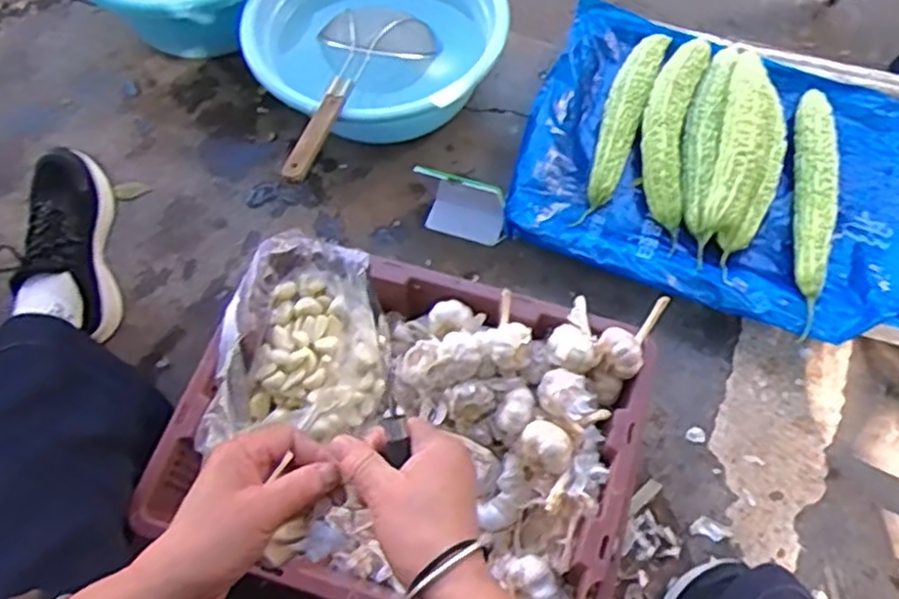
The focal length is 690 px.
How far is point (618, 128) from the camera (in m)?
1.015
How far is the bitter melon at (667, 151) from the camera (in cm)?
102.8
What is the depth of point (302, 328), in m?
0.728
